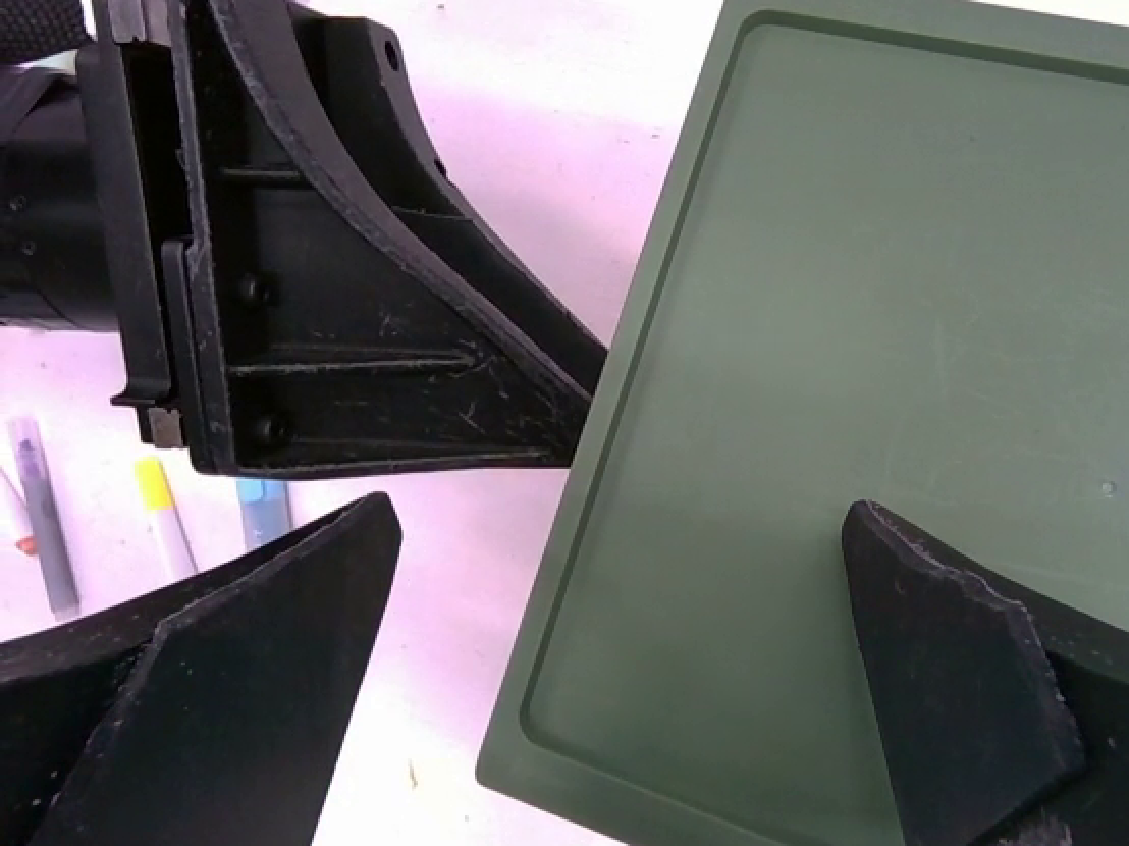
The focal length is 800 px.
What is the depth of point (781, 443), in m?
0.162
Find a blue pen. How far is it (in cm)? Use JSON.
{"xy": [265, 498], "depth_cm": 41.2}
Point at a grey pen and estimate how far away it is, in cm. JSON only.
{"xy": [25, 435], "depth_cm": 45.8}
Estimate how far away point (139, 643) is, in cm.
7.9
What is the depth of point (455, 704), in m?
0.388
